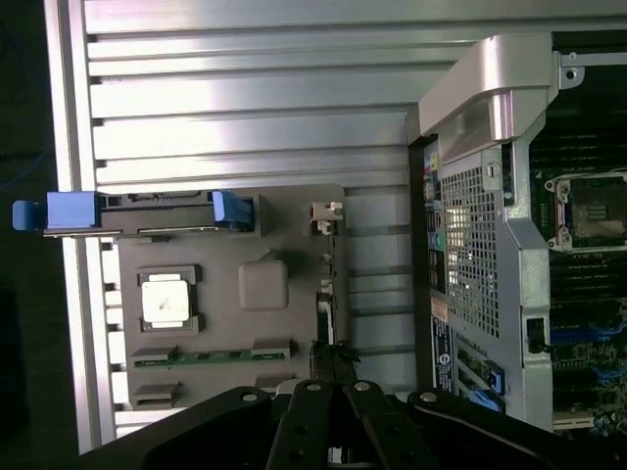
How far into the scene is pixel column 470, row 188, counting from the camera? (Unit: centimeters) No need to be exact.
27 centimeters
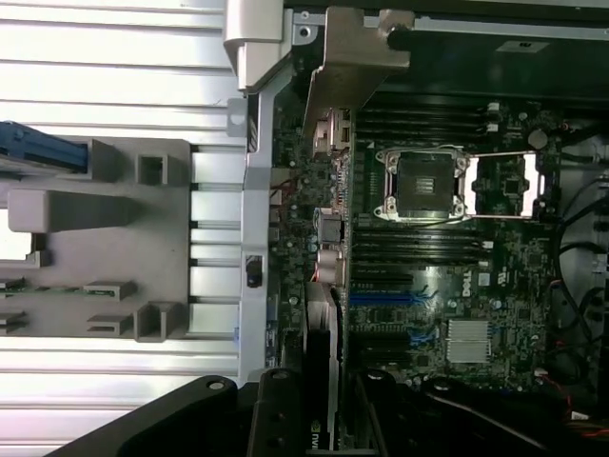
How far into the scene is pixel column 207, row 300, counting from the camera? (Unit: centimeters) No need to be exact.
40 centimeters
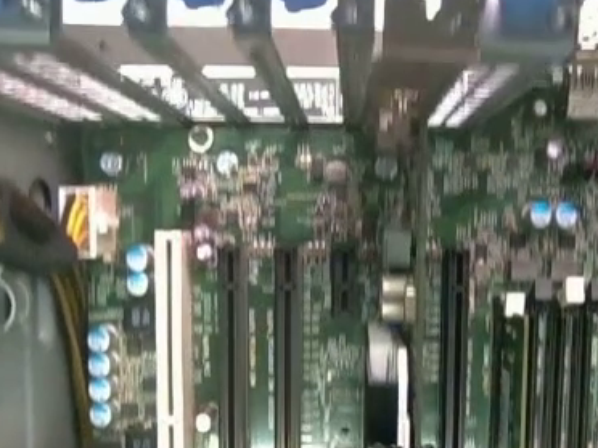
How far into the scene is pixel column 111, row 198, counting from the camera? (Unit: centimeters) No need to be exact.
24 centimeters
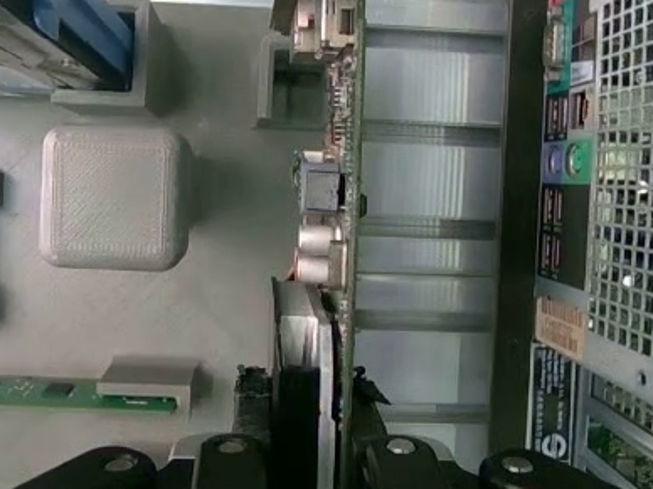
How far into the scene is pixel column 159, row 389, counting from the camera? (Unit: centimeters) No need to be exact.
25 centimeters
